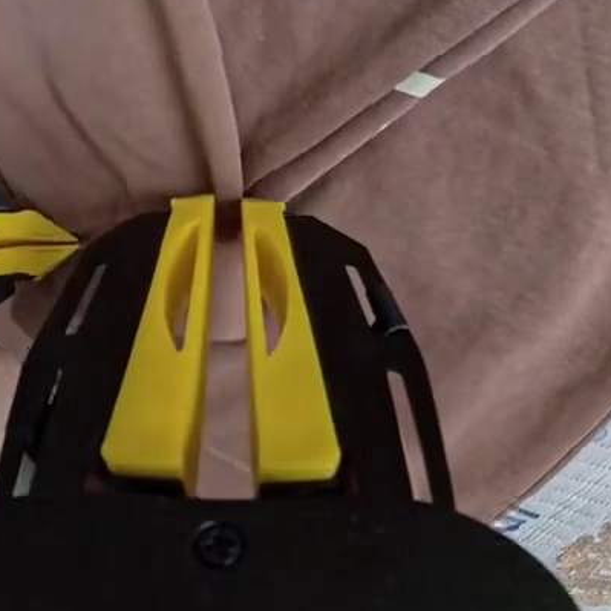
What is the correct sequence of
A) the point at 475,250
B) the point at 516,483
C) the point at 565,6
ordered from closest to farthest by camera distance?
the point at 565,6 → the point at 475,250 → the point at 516,483

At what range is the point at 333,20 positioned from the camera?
0.177 metres

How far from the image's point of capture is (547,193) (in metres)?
0.198

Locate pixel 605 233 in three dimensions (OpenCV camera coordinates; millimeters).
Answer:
(158, -29, 198)

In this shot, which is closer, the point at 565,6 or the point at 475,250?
the point at 565,6

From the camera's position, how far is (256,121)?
0.684 ft

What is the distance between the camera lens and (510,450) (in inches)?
11.42

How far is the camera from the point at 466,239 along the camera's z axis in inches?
8.76

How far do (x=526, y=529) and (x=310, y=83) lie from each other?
1.297 feet

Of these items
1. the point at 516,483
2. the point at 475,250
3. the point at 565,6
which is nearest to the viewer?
the point at 565,6

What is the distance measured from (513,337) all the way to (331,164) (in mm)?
145

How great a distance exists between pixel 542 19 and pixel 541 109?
0.138 feet

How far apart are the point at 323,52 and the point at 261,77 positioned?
0.119 ft

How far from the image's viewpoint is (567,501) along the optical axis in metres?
0.315

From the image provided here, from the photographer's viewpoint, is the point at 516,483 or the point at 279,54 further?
the point at 516,483

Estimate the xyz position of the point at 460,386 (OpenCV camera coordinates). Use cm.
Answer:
(9.7, 5.2, 26.7)

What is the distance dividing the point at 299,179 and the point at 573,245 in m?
0.150

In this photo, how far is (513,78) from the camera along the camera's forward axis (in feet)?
0.573

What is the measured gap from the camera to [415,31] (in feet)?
0.544

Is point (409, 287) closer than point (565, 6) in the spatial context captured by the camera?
No

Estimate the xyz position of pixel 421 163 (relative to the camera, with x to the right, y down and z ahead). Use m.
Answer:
(0.061, -0.069, 0.208)

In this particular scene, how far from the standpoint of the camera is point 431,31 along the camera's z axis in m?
0.164

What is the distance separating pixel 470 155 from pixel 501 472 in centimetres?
22.8
